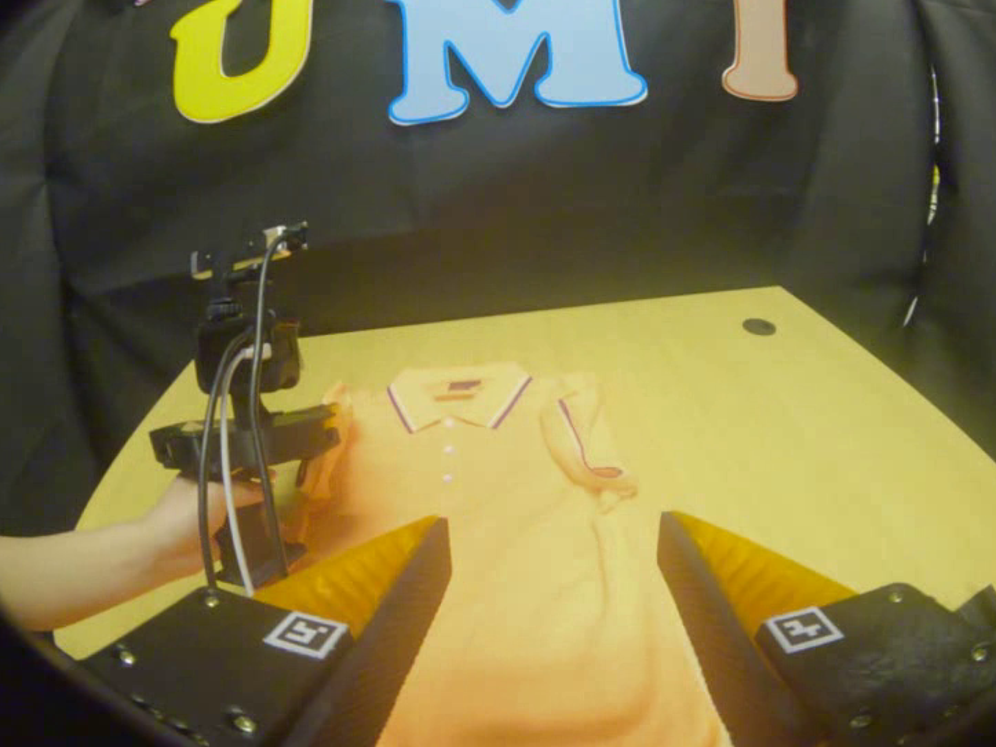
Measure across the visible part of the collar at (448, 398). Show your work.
Actual span: about 15.4 cm
Endpoints: (392, 403), (521, 393)
Span in pixels = sqrt((521 - 392)^2 + (403 - 393)^2) = 129 px
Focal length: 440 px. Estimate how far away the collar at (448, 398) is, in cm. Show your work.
Depth = focal length * actual span / span in pixels = 440 * 15.4 / 129 = 52.5 cm
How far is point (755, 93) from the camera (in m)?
0.520
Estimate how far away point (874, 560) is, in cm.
25.9
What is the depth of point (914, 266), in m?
0.627
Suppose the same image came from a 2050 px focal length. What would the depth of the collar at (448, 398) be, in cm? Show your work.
Depth = focal length * actual span / span in pixels = 2050 * 15.4 / 129 = 244.7 cm
